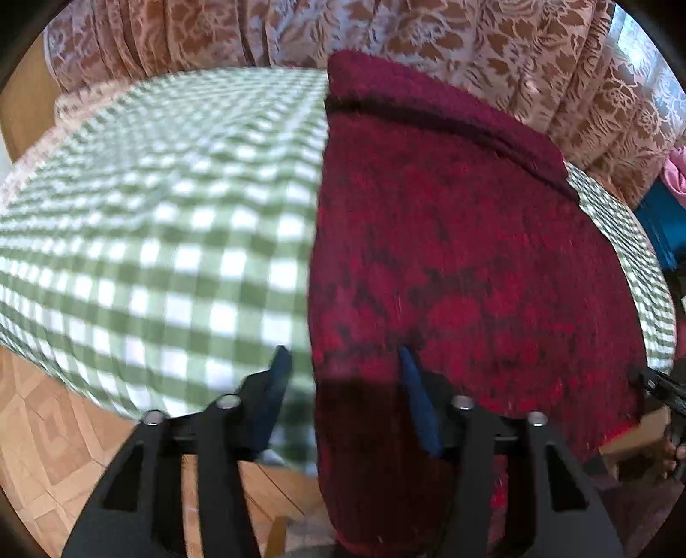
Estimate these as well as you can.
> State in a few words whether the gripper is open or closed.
Open
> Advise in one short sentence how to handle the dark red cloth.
Pinch an edge of the cloth gently and lift it slowly so it doesn't drag the checked cloth underneath.
> how far past pixel (143, 304) is pixel (417, 259), depth-wise
In cm, please.
3.6
> Does pixel (488, 375) appear deeper in the image than pixel (489, 416)?
yes
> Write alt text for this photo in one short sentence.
A black gripper faces a dark red cloth draped over a green and white checked tablecloth.
